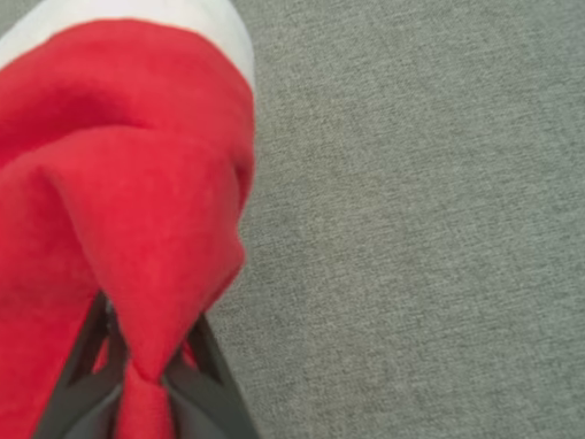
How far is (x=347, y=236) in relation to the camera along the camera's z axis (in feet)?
0.587

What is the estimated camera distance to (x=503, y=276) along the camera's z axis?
0.592 ft

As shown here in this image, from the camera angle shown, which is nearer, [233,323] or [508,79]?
[233,323]

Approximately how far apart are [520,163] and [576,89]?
34 mm

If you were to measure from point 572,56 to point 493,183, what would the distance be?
0.056 metres

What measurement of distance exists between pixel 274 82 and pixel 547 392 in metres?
0.120

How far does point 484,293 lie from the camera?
17.8 cm

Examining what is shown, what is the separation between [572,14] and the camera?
0.731ft

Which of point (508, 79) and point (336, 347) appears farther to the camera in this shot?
point (508, 79)

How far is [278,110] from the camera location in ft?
0.637

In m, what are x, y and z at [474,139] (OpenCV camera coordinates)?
(0.053, -0.024, 0.198)

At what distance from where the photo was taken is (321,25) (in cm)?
21.0

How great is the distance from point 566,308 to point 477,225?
31 mm

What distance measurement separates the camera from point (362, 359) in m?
0.165

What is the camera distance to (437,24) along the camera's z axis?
0.216 meters

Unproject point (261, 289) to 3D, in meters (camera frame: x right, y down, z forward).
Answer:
(-0.009, 0.020, 0.169)

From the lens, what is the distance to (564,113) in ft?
0.675

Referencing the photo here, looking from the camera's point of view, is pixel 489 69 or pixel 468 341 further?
pixel 489 69

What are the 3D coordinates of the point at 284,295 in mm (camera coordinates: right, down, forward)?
(-2, 22, 169)

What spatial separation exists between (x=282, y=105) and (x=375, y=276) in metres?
0.063
